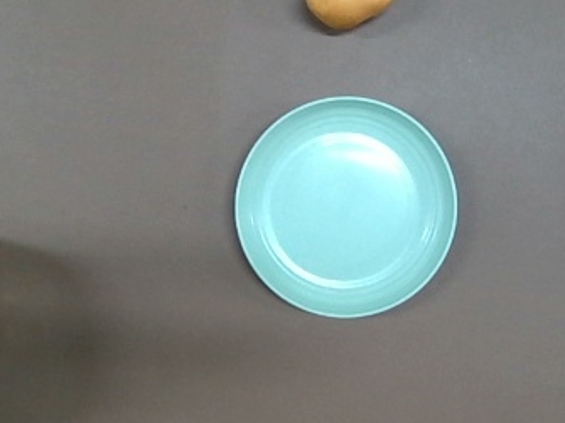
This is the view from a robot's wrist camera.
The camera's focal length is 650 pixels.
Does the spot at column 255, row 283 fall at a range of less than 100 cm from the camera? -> Yes.
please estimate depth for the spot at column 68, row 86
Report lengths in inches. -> 24.0 in.
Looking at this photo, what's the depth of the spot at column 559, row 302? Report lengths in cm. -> 60.1 cm.
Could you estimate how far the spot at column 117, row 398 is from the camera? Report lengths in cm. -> 62.9 cm.
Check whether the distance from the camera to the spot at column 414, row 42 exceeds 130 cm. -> No.
